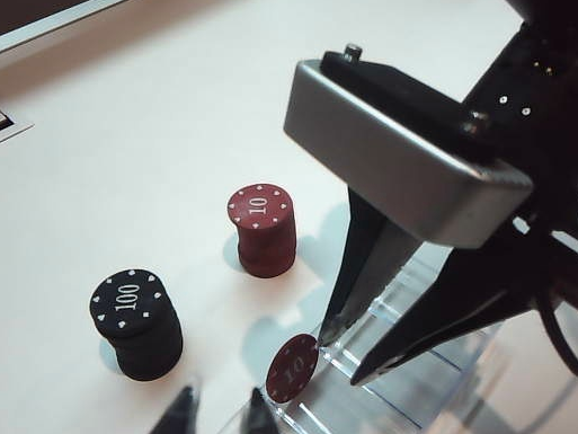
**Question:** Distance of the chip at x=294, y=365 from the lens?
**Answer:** It's roughly 271 mm from the lens.

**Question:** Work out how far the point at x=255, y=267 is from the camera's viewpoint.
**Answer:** Looks like 334 mm.

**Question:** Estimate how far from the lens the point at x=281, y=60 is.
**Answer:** Maybe 525 mm.

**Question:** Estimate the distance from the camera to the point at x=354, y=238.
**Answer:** Approximately 220 mm.

